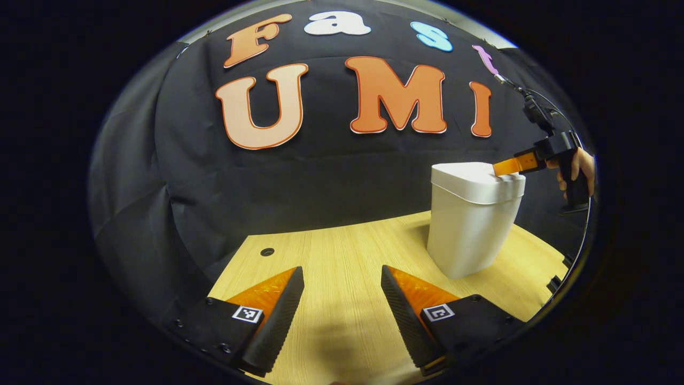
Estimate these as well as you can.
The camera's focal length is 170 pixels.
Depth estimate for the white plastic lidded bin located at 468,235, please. It's about 27.1 cm away.
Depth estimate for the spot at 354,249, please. It's about 52.7 cm away.
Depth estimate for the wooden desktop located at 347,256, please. It's about 49.3 cm away.
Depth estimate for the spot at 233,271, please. It's about 42.4 cm away.
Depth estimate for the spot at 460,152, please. It's about 57.2 cm away.
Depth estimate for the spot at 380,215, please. It's about 65.9 cm away.
